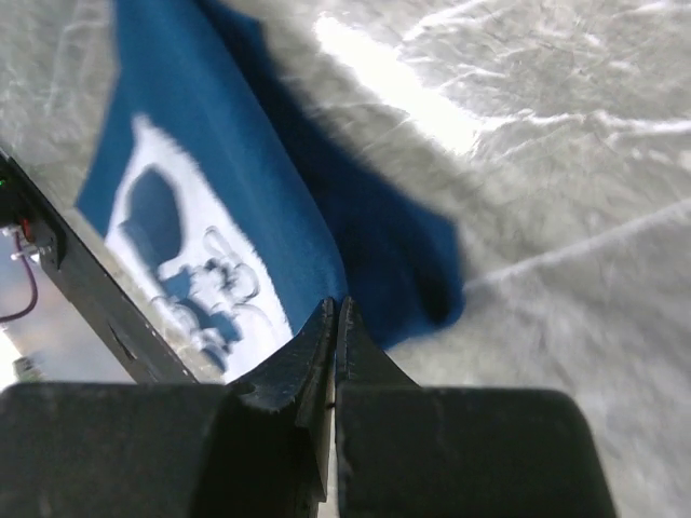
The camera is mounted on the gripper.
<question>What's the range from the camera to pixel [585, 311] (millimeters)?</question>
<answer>173 mm from the camera.</answer>
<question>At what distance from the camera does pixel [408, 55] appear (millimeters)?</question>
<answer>I'd estimate 176 mm.</answer>
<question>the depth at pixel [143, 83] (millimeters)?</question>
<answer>243 mm from the camera.</answer>
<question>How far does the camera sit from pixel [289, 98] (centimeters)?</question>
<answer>About 21.9 cm from the camera.</answer>
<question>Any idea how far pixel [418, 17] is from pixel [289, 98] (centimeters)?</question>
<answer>roughly 8.0 cm</answer>
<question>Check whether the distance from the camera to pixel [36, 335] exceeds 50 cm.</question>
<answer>yes</answer>
